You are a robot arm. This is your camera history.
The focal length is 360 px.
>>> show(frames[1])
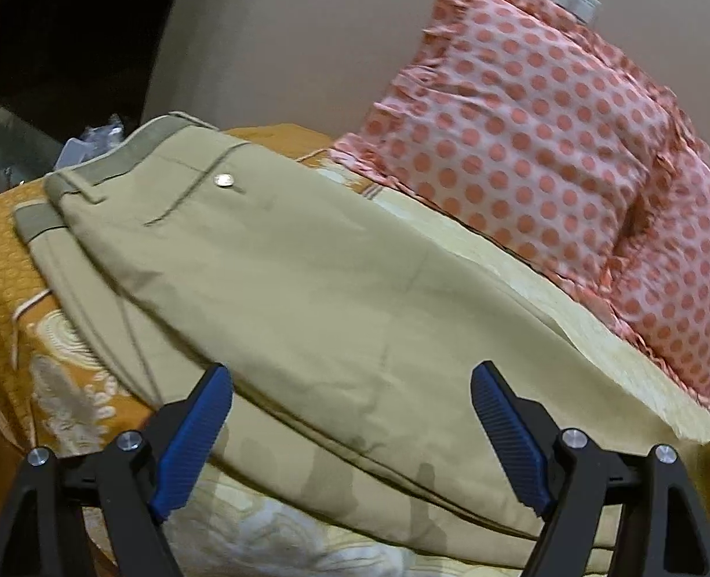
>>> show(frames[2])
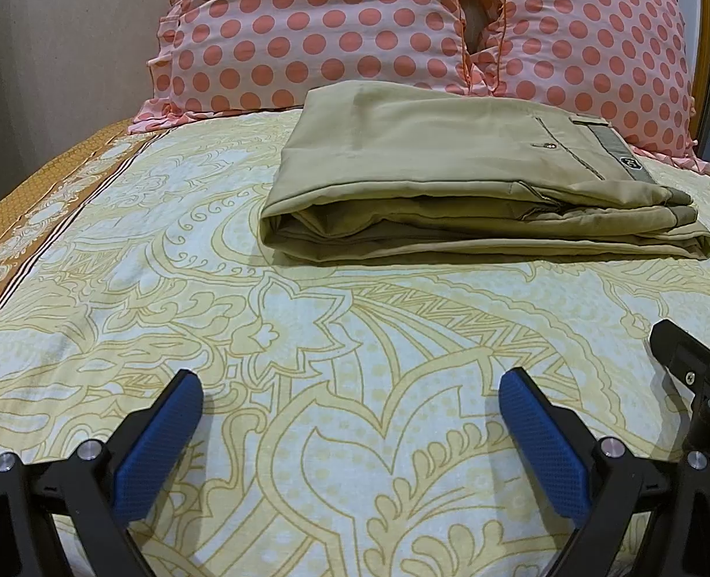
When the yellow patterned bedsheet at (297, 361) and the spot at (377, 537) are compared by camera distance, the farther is the yellow patterned bedsheet at (297, 361).
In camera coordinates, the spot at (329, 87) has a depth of 28.5 centimetres.
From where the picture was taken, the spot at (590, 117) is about 29.6 centimetres away.
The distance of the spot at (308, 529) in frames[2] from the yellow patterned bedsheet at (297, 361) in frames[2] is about 6.0 centimetres.
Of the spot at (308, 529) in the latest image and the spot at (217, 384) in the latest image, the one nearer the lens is the spot at (308, 529) in the latest image.
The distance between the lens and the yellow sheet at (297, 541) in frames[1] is 10.9 centimetres.
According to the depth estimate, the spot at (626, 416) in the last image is 9.9 centimetres from the camera.
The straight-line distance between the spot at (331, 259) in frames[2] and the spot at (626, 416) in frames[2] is 14.6 centimetres.
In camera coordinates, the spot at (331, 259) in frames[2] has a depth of 16.5 centimetres.
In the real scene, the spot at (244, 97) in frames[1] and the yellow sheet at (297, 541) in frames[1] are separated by 75.4 centimetres, point to point.
